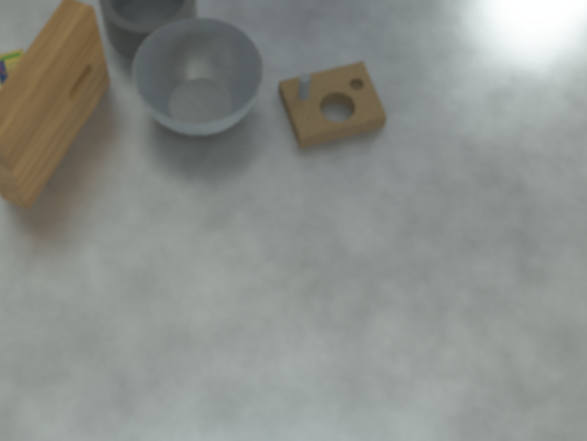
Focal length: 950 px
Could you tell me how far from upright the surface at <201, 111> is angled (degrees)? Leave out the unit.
90
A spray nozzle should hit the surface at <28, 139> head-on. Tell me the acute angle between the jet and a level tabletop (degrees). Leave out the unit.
0
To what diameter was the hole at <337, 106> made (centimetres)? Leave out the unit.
3.4
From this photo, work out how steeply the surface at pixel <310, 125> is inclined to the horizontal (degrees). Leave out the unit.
1
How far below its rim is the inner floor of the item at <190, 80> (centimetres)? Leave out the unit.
5.6
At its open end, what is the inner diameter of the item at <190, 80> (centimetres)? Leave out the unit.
11.7
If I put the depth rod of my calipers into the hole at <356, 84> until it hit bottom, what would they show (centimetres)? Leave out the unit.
0.7
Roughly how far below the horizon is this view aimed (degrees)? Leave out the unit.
63
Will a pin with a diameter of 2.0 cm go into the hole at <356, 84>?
no
